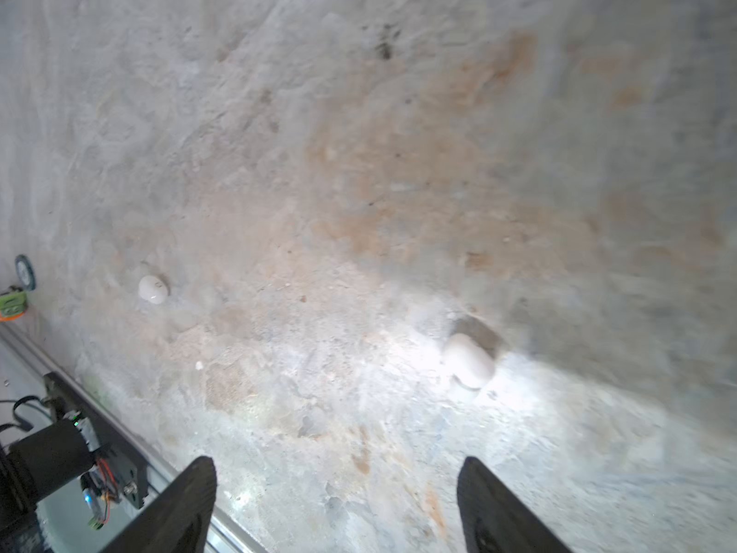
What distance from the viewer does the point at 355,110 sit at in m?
0.136

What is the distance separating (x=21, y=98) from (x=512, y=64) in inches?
15.57

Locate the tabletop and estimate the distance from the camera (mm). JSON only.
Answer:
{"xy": [382, 167], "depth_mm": 137}

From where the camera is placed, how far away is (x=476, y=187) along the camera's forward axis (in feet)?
0.408

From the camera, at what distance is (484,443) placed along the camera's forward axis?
0.470ft

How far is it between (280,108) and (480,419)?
0.164 metres

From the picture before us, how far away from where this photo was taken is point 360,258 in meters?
0.149

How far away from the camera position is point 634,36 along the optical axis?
10.1 cm

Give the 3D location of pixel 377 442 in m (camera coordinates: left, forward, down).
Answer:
(-0.004, 0.168, 0.085)

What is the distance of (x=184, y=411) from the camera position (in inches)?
9.76

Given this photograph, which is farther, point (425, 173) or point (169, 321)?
point (169, 321)

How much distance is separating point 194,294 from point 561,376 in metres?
0.215

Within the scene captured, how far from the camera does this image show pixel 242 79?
156mm

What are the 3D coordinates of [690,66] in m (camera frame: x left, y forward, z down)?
(-0.086, 0.099, -0.053)

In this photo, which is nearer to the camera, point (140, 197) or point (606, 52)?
point (606, 52)

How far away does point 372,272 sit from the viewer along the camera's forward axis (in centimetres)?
14.8

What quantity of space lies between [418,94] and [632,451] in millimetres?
146

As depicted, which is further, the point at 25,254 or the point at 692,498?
the point at 25,254
